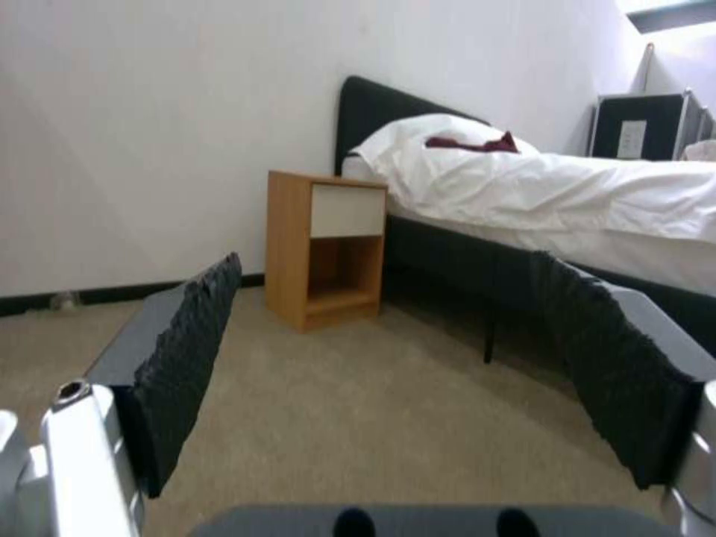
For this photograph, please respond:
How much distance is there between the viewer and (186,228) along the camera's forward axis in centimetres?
156.0

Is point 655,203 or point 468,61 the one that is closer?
point 655,203

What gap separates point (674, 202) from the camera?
0.869m

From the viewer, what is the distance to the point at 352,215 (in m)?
1.436

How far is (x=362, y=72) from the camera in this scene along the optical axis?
201.0cm

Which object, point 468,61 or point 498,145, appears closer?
point 498,145

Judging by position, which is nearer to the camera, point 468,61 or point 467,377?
point 467,377

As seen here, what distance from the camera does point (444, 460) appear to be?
2.777ft

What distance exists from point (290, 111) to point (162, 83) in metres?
0.569

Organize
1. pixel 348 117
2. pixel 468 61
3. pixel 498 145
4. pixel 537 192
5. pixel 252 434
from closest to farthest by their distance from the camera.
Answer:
1. pixel 252 434
2. pixel 537 192
3. pixel 498 145
4. pixel 348 117
5. pixel 468 61

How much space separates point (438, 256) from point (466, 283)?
0.143 metres

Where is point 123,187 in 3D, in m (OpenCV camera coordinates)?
(-0.911, -0.237, 1.391)

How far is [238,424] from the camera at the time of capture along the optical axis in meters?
0.871

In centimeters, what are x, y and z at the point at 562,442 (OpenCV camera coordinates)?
(53.2, 34.1, 95.1)

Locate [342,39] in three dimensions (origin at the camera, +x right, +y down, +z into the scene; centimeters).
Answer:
(-9.0, -90.3, 189.6)

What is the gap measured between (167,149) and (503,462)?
4.802ft

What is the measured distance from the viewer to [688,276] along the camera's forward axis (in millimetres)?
855

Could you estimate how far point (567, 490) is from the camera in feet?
2.644

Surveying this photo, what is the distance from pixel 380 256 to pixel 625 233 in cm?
87.5

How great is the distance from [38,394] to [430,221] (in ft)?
4.140

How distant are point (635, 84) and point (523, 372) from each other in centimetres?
496.0

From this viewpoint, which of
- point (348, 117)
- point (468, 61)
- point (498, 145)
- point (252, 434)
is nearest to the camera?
point (252, 434)

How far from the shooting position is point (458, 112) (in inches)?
100.44
